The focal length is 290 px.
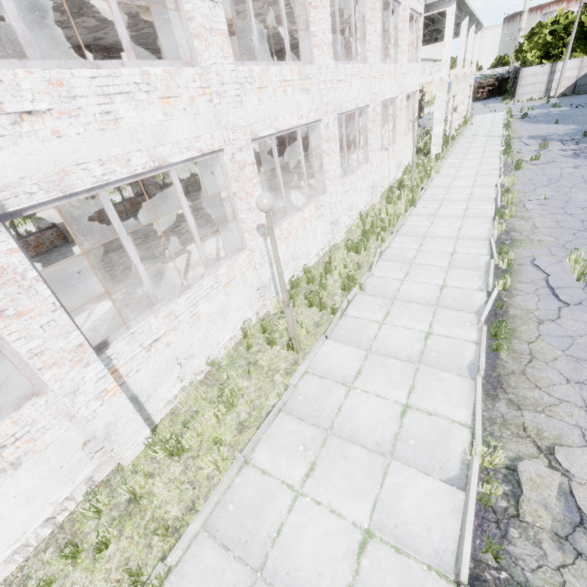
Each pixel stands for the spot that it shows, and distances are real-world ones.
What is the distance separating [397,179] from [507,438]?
15761 mm

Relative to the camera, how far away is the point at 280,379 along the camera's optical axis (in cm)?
598

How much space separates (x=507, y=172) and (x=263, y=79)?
14273 mm

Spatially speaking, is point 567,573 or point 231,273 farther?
point 231,273

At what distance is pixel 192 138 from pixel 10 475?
5.59 m

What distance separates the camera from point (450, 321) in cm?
659

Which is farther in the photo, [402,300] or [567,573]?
[402,300]

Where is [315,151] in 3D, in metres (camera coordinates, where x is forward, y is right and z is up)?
(9.62, 0.71, 4.64)

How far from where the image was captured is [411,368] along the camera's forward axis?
569 cm

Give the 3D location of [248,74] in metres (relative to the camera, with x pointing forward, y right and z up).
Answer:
(6.08, -0.94, 4.53)

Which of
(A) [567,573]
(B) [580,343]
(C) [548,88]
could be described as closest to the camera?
(A) [567,573]

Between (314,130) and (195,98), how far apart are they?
16.6 ft

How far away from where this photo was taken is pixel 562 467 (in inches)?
153

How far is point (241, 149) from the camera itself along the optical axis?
236 inches

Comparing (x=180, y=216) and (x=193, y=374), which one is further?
(x=180, y=216)

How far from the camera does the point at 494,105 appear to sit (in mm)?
39594

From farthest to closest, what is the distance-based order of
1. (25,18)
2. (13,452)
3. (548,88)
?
(548,88) > (25,18) > (13,452)

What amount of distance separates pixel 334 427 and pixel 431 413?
1.63 metres

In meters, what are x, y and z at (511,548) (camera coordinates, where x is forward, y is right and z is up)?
(3.36, 2.49, -2.92)

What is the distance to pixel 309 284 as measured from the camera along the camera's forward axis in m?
8.87

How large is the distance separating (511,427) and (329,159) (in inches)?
332

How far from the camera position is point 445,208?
480 inches

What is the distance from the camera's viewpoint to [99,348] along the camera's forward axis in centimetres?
455
